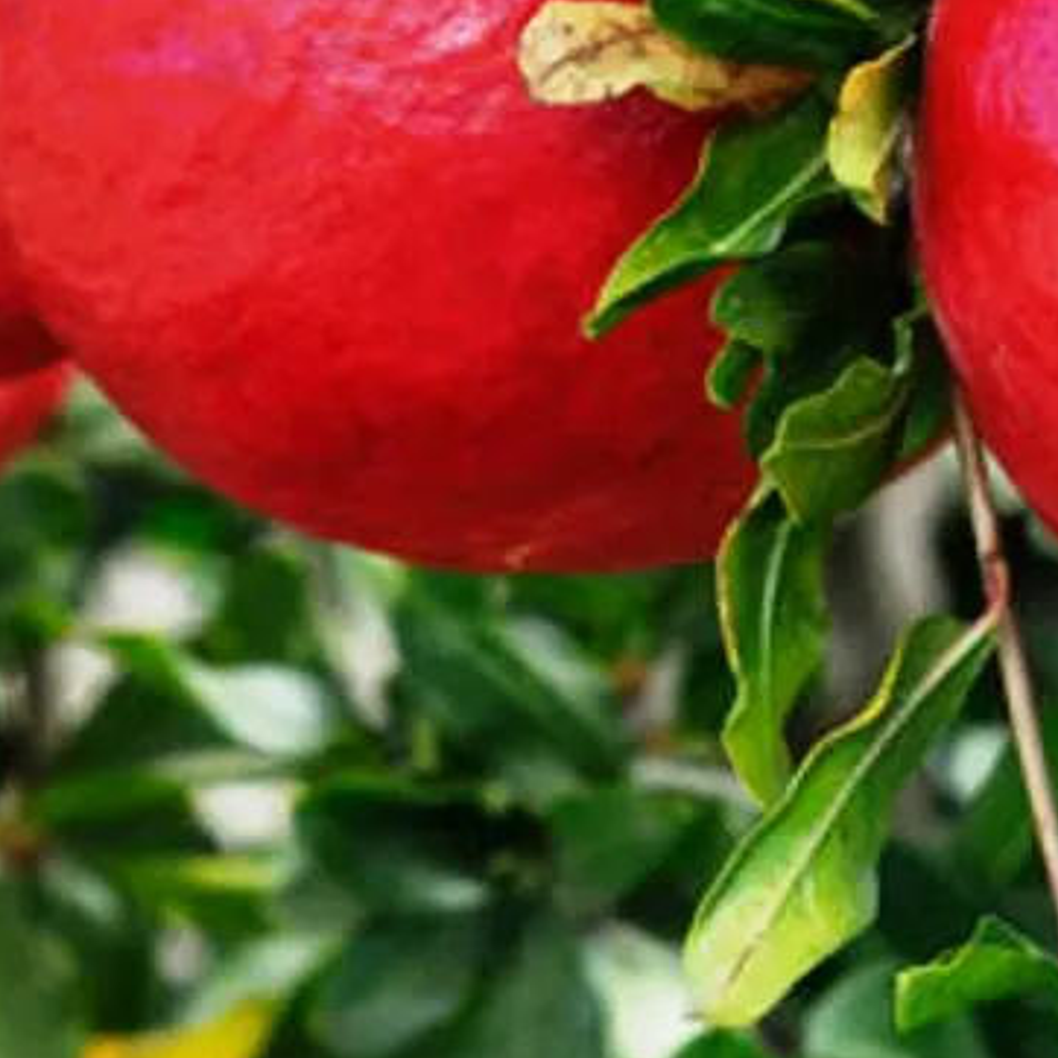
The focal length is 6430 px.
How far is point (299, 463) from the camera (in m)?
0.481
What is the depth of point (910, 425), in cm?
47.9
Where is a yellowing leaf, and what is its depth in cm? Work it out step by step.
Location: (638, 62)
Edge pixels: (518, 42), (805, 92)
Span in the image = sqrt((805 - 518)^2 + (92 - 42)^2) = 291 px
True span ≈ 2.1 cm
Distance from the camera = focal length * true span / span in the image = 6430 * 2.1 / 291 = 46.4 cm
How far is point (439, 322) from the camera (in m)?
0.468
